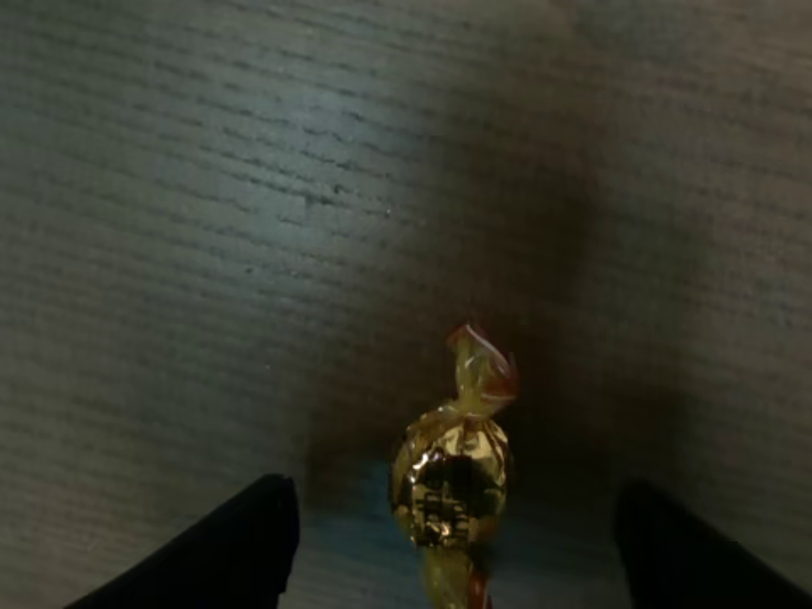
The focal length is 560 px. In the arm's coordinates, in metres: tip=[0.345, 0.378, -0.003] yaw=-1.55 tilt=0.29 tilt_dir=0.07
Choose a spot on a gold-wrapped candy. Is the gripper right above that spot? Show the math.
Gold-wrapped candy: at (452, 479)
Going straight down, the gripper lands at: (465, 479)
Gap right in the picture ~ -0.002 m
Gap up in the picture ~ 0.008 m
Picture right, in the arm's axes = (cos(yaw), sin(yaw)) = (cos(-1.55), sin(-1.55)) = (0.021, -1.000)
Picture up, in the arm's axes = (-sin(yaw), cos(yaw)) = (1.000, 0.021)
Move = gap right * picture right + gap up * picture up = -0.002 * (0.021, -1.000) + 0.008 * (1.000, 0.021) = (0.008, 0.002) m
New position = tip + move = (0.345, 0.378) + (0.008, 0.002) = (0.353, 0.380) m
Distance to move = sqrt(0.008**2 + 0.002**2) = 0.008 m
Lined up (within 0.02 m)? 0.008 < 0.02, so yes
